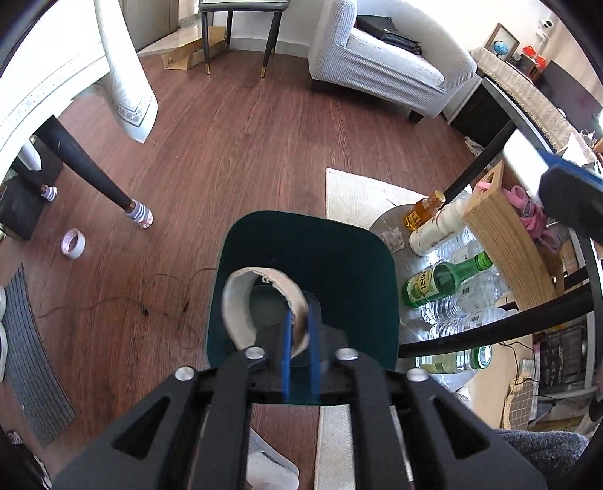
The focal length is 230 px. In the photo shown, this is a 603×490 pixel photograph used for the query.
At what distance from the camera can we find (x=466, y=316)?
326mm

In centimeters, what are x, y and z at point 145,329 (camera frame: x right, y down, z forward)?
(-35.8, 18.7, 42.9)

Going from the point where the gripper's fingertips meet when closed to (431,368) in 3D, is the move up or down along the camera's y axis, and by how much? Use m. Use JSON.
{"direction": "down", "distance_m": 0.190}

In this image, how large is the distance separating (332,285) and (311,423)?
1.093 feet

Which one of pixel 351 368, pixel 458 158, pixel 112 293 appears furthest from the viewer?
pixel 458 158

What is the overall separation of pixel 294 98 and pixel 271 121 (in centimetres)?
23.8

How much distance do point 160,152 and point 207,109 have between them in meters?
0.284

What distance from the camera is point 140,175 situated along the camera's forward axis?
1.906 ft

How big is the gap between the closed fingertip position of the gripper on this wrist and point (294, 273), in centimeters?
33.2

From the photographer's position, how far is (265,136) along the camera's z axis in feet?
2.419

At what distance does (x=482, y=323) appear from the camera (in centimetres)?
28.7

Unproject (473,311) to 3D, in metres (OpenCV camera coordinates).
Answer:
(0.303, 0.107, 0.309)

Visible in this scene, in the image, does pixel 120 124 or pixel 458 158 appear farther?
pixel 458 158

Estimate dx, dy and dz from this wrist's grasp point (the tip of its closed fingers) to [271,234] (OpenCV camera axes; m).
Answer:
(-0.040, -0.057, 0.199)

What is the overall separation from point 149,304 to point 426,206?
2.215ft

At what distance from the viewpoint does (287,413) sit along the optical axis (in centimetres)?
42.5

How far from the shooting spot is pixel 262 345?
3.46 inches

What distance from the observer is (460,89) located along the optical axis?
3.296 feet

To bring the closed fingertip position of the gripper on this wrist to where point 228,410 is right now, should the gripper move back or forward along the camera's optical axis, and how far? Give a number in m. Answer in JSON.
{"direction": "back", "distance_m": 0.080}

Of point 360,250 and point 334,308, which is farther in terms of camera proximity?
point 334,308

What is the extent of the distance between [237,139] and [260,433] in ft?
2.813

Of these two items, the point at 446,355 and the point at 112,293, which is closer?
the point at 446,355

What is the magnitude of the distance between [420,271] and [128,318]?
70.0 cm

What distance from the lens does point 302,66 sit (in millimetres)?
1065

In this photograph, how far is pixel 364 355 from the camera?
0.076 m

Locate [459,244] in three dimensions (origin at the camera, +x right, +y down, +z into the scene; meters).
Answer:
(0.336, -0.012, 0.404)

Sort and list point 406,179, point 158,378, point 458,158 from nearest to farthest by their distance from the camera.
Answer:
point 158,378 → point 406,179 → point 458,158
